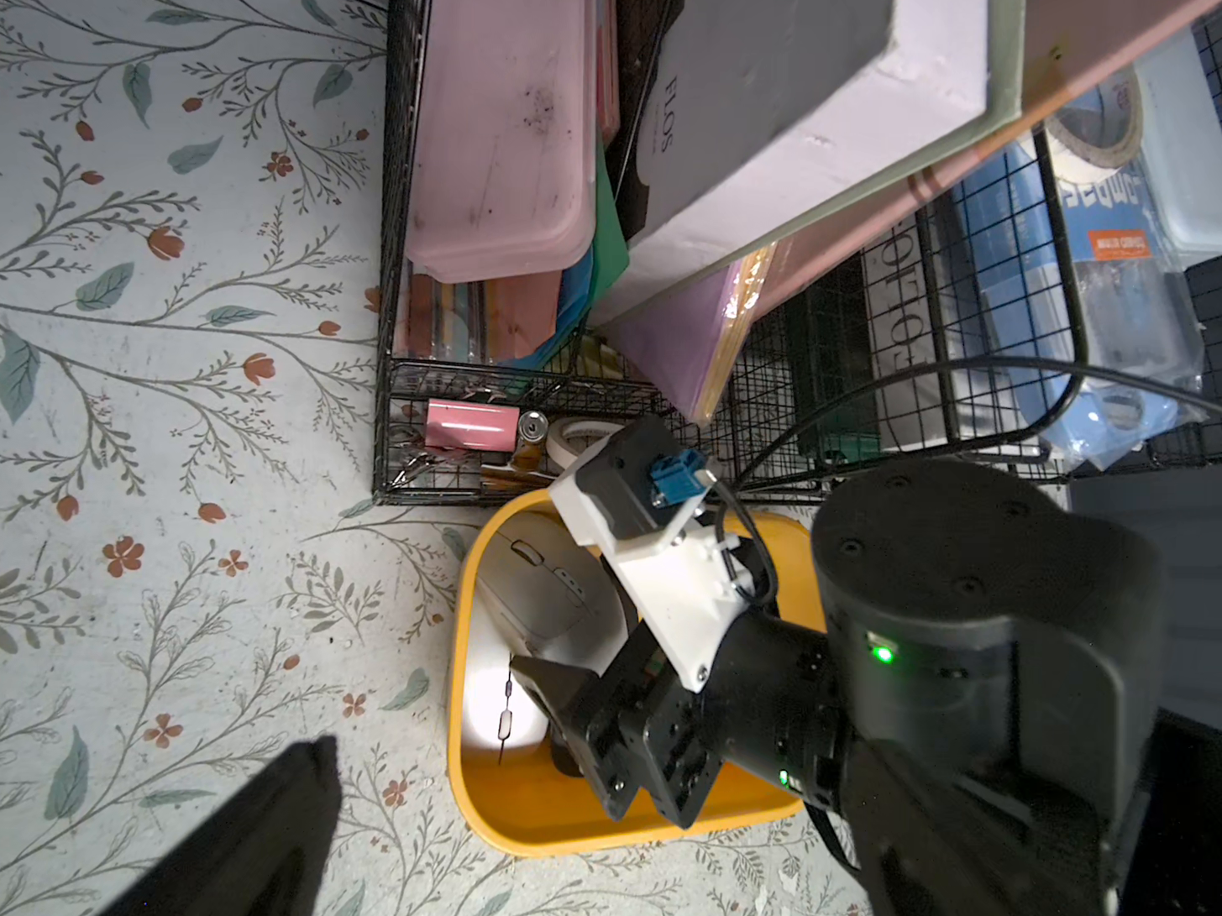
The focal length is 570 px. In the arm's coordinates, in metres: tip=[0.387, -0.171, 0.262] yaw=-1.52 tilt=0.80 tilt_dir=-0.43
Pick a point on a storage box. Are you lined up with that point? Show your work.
Storage box: pixel (823, 62)
Going straight down, the gripper lands at: (395, 641)
Offset right in the picture: about 0.062 m
Offset up in the picture: about 0.148 m
Picture right, in the arm's axes = (cos(yaw), sin(yaw)) = (cos(-1.52), sin(-1.52)) = (0.051, -0.999)
Picture up, in the arm's axes = (-sin(yaw), cos(yaw)) = (0.999, 0.051)
Move = offset right * picture right + offset up * picture up = 0.062 * (0.051, -0.999) + 0.148 * (0.999, 0.051) = (0.151, -0.054) m
Target = tip + move = (0.387, -0.171) + (0.151, -0.054) = (0.538, -0.225) m
Length of the move = sqrt(0.151^2 + (-0.054)^2) = 0.160 m
Lined up (within 0.02 m)? 0.160 >= 0.02, so no
